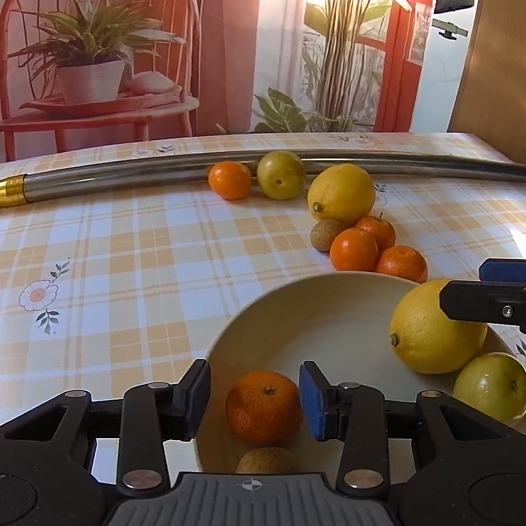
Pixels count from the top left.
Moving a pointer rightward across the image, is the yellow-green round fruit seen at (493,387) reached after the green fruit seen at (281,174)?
yes
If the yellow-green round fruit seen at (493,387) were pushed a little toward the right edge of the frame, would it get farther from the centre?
yes
